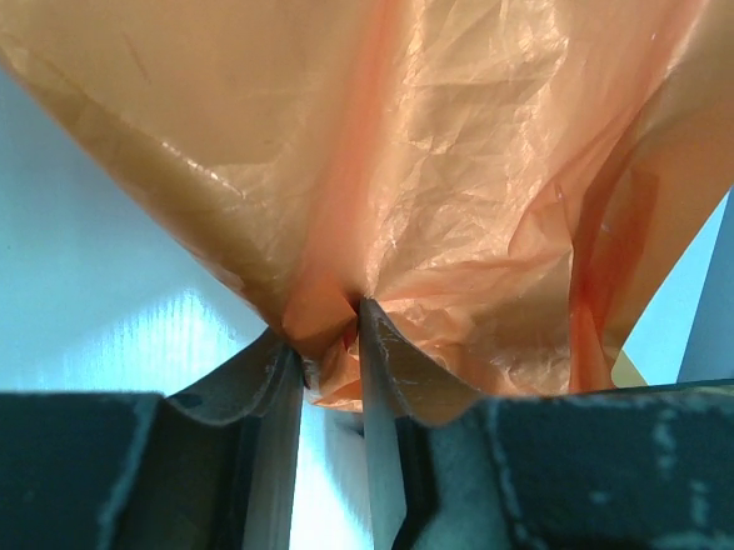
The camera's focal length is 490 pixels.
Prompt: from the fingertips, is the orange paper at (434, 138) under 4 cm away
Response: no

